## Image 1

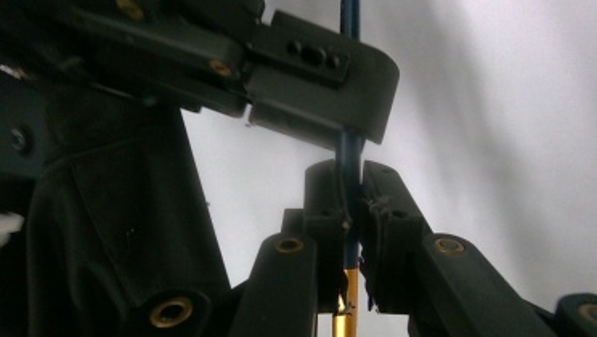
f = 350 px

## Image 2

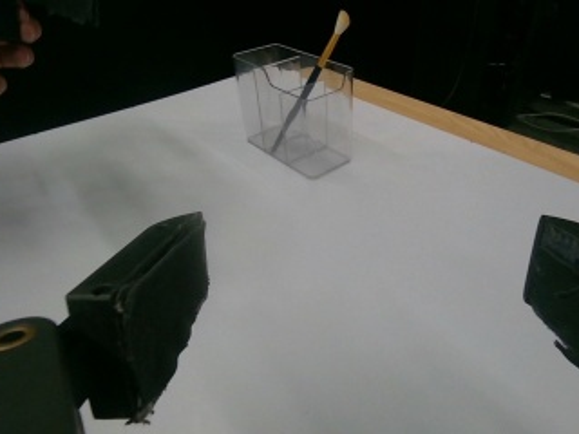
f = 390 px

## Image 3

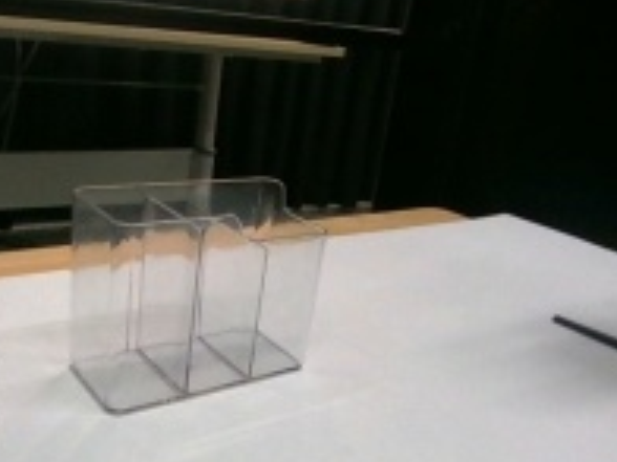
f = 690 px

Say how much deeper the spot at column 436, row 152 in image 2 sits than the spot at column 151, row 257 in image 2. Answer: The spot at column 436, row 152 in image 2 sits 34.7 cm further back.
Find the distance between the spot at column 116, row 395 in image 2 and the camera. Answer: That's 7.2 cm.
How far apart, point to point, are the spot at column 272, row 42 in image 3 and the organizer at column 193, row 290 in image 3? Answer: I'd say 125.0 cm.
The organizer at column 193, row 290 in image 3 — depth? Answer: Maybe 33.4 cm.
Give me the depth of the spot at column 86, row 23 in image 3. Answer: Its depth is about 116.9 cm.
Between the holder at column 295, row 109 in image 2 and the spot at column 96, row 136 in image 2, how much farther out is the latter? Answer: 15.1 cm more distance.
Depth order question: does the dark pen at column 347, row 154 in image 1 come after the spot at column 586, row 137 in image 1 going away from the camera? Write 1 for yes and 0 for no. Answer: 0
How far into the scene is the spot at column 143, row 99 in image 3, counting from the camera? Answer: About 216.6 cm.
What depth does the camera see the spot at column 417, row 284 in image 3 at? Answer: Its depth is about 57.4 cm.
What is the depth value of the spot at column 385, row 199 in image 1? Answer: About 8.0 cm from the camera.
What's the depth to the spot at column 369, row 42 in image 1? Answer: Estimated at 19.4 cm.
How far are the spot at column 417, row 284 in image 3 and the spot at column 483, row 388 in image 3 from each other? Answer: They're about 16.3 cm apart.
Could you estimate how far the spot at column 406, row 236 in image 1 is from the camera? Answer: Looks like 7.3 cm.
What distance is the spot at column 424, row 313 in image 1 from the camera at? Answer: 7.1 cm, roughly.
